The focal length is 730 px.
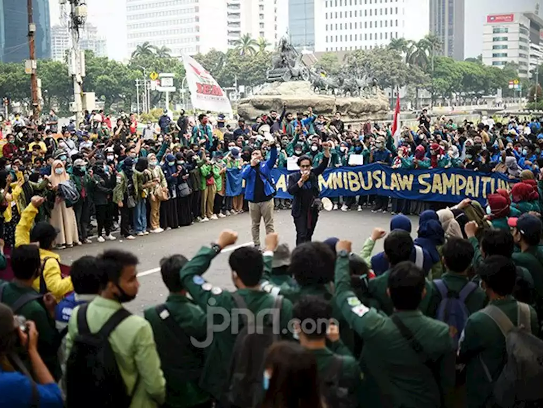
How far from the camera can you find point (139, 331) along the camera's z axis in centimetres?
407

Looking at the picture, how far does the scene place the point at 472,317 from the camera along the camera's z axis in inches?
182

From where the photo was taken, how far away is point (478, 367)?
185 inches

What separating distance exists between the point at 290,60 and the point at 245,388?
36233 millimetres

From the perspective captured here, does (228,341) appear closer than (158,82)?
Yes

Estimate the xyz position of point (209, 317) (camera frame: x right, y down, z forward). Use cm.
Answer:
(-39, 71, 457)

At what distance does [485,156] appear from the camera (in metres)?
16.4

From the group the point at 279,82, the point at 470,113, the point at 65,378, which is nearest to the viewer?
the point at 65,378

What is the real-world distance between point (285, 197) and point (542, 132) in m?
11.9

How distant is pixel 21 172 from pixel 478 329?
10965mm

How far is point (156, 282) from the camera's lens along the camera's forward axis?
36.0 ft

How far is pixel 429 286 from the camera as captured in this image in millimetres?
5084

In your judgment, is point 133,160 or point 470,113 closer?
point 133,160

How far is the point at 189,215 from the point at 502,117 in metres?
49.6

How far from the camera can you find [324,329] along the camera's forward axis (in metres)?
3.86

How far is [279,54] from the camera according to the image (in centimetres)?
3937

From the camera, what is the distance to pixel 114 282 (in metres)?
4.32

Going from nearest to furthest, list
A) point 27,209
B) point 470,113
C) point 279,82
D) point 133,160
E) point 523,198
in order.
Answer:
1. point 27,209
2. point 523,198
3. point 133,160
4. point 279,82
5. point 470,113

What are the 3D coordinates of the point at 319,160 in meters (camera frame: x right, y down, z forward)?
(1.11, -1.02, 17.01)

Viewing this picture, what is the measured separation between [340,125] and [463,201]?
1920 centimetres

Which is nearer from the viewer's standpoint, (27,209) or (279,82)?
(27,209)

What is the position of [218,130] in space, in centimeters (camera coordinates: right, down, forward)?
(-195, -269, 2691)

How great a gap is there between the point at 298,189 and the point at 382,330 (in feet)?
24.5
